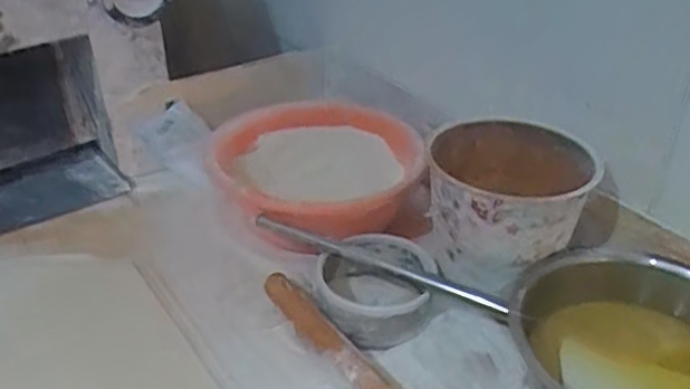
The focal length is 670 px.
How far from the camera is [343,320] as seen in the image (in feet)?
2.373

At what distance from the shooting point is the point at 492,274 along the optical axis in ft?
2.314

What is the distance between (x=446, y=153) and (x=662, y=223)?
247 mm

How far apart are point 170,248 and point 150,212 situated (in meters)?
0.107

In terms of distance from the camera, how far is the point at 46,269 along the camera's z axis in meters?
0.882

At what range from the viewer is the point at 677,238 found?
0.704 metres

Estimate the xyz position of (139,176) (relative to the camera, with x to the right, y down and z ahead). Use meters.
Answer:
(-0.359, -0.032, 1.167)

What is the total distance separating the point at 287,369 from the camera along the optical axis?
717 mm

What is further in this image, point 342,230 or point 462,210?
point 342,230

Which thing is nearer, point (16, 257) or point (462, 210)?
point (462, 210)

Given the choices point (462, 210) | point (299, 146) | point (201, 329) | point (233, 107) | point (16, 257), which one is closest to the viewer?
point (462, 210)

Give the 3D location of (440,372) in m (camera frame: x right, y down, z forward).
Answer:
(0.097, 0.182, 0.684)

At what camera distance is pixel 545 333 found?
672 mm

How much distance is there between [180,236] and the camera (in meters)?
0.924

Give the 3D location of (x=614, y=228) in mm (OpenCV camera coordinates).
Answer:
(299, 38, 742)

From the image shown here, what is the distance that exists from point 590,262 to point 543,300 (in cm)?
6.1

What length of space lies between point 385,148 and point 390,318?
43.8 centimetres

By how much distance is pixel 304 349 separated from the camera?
720 millimetres

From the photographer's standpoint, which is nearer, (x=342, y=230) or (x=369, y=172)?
(x=342, y=230)

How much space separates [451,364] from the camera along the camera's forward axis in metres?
0.694

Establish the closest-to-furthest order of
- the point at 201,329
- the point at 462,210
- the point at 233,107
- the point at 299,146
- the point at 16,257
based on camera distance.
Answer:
the point at 462,210, the point at 201,329, the point at 16,257, the point at 299,146, the point at 233,107

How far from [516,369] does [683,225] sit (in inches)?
8.85

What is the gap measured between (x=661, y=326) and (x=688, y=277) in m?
0.056
